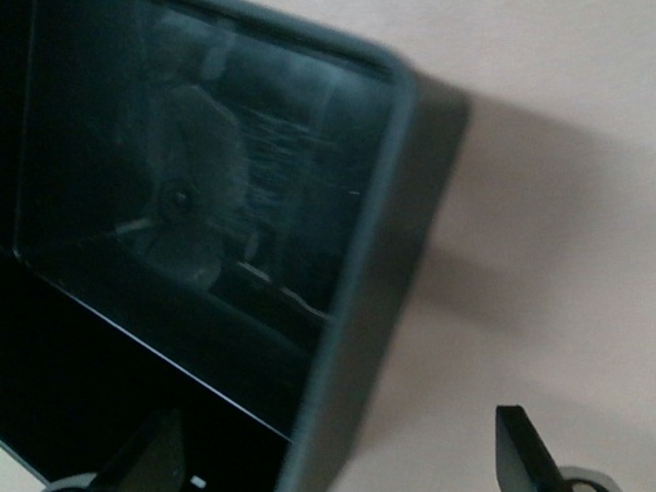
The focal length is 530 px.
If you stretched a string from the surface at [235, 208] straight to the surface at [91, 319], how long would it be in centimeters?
14.3
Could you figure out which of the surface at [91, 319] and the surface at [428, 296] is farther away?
surface at [91, 319]
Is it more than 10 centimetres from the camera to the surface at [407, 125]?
yes
